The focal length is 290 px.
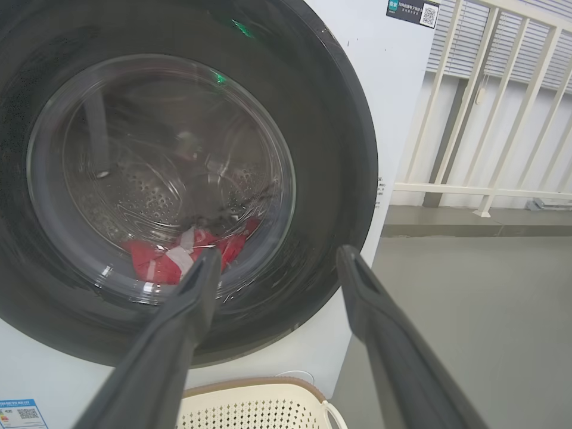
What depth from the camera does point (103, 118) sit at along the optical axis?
13.20 inches

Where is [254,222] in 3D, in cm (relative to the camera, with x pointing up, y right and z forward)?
(-1.3, -4.6, 43.6)

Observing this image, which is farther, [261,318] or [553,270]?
[553,270]

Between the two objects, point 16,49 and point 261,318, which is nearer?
point 16,49

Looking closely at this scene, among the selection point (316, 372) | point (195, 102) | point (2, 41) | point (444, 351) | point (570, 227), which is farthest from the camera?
point (570, 227)

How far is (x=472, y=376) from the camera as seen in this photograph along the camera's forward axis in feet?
2.377

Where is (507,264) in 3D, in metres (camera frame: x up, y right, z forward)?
(-0.228, 1.012, 1.311)

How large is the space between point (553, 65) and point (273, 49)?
5.597 feet

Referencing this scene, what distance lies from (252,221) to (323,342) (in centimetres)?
26.2

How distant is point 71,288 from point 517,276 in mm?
1541

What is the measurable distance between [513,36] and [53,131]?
1.675m

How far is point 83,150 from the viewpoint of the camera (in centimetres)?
35.2

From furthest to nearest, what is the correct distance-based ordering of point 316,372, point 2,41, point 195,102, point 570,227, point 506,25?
point 570,227, point 506,25, point 316,372, point 195,102, point 2,41

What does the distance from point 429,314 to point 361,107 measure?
87.4cm

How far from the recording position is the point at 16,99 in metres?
0.260

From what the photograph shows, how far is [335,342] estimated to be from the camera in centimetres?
52.1

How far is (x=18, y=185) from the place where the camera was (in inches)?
11.80

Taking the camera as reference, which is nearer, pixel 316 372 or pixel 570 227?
pixel 316 372

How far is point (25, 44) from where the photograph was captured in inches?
9.21

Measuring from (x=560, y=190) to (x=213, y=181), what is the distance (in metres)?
2.096

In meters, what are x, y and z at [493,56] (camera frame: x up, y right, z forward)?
(0.697, 0.914, 1.289)

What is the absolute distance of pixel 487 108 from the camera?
1416 millimetres

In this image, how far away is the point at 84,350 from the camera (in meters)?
0.356
